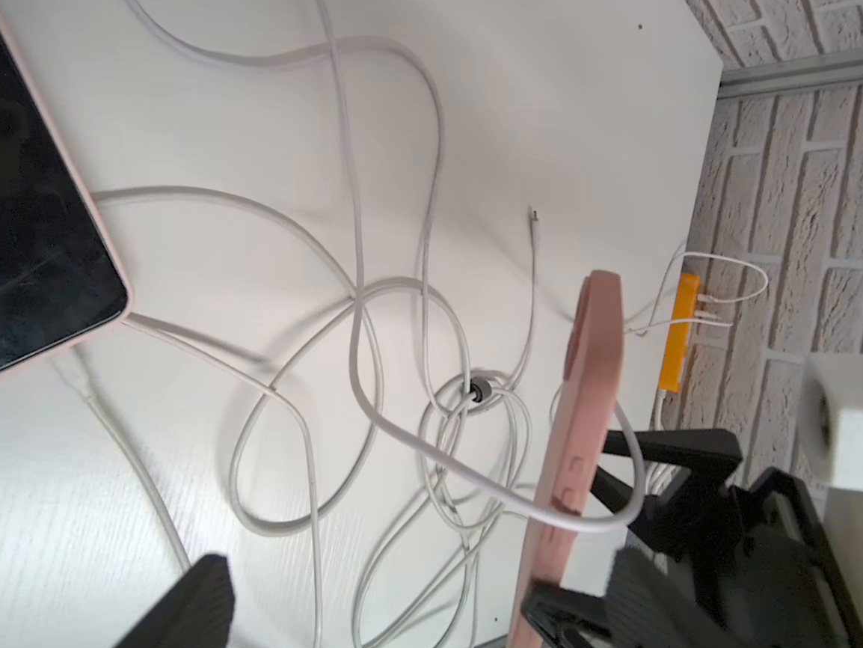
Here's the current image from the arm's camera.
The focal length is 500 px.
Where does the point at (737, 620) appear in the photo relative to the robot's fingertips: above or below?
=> below
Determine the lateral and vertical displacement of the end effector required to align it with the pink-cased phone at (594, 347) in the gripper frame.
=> 5.2 centimeters to the right / 0.0 centimeters up
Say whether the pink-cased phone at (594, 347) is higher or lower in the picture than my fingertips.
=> higher
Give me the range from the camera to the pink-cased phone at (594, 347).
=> 15.5 centimeters
